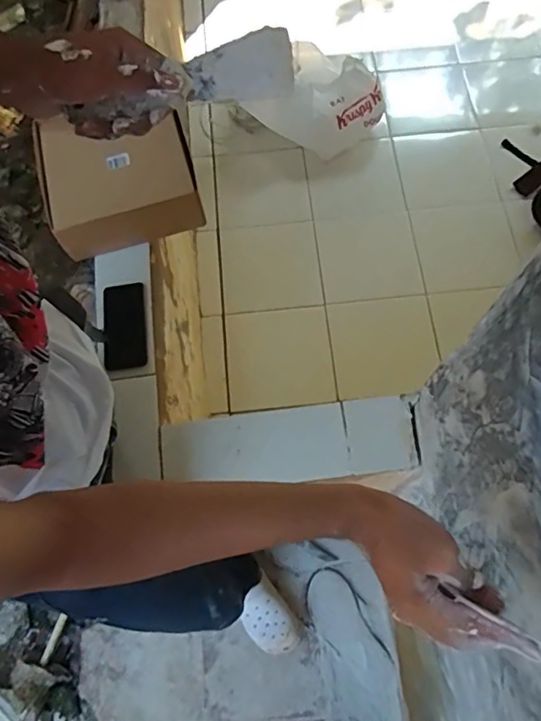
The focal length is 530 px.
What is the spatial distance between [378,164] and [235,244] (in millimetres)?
542

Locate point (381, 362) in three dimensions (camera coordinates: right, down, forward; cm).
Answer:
(31.8, 0.5, 152.4)

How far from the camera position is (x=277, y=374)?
59.91 inches

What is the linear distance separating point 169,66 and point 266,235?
130.6cm

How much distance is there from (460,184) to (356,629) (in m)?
1.41

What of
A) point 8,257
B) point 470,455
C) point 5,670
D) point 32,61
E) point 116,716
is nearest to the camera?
point 32,61

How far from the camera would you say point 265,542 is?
1.369ft

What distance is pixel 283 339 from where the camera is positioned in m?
1.57

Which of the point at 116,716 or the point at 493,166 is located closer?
the point at 116,716

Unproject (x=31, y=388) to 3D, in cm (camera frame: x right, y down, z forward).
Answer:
(-18.7, 2.2, 41.8)

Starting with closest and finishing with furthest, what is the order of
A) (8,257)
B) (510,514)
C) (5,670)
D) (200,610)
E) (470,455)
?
(8,257)
(510,514)
(470,455)
(200,610)
(5,670)

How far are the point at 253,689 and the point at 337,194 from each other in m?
1.41

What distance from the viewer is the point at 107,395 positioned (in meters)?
0.62

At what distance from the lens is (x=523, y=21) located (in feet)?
6.81

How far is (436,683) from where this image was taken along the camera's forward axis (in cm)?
87.6

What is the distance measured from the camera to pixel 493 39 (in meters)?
2.14

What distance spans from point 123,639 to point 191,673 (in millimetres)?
186

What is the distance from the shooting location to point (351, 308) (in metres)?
1.60

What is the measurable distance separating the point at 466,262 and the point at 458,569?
136.7 cm

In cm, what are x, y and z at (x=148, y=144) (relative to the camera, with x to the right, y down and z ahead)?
(-22.5, -39.7, 98.0)

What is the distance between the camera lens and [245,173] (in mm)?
1805

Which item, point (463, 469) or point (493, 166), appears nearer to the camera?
point (463, 469)

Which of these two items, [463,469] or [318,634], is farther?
[318,634]
